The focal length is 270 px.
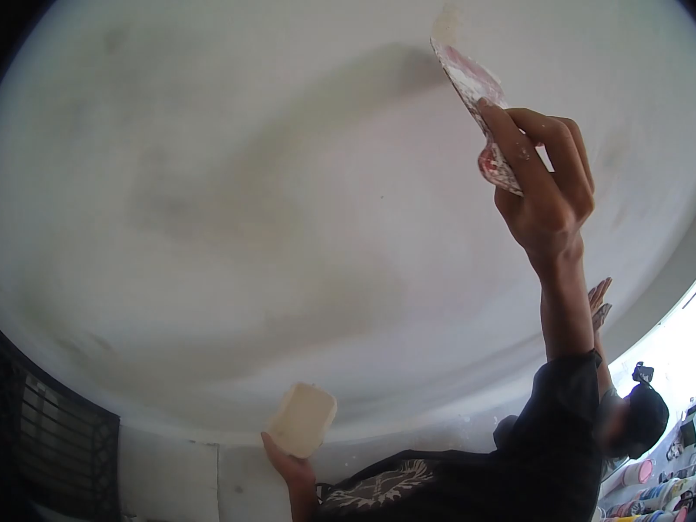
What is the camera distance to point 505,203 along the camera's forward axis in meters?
0.163

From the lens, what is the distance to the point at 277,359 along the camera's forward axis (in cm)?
48.2

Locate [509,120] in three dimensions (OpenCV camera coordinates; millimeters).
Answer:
(95, -85, 122)

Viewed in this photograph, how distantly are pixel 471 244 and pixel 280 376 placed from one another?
461mm

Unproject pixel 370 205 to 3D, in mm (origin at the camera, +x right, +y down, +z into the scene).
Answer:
(23, -57, 274)

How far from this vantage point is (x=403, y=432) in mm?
1106

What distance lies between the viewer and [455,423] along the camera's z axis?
1.203 metres

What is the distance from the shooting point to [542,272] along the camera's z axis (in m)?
0.189

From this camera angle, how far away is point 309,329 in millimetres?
430

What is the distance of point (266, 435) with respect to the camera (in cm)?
38.3

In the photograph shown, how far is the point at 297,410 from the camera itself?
43.8cm

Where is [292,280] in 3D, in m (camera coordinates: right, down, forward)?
(-0.071, 0.025, 0.336)

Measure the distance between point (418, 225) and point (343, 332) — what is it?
24.6 cm

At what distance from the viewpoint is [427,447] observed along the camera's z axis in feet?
3.724
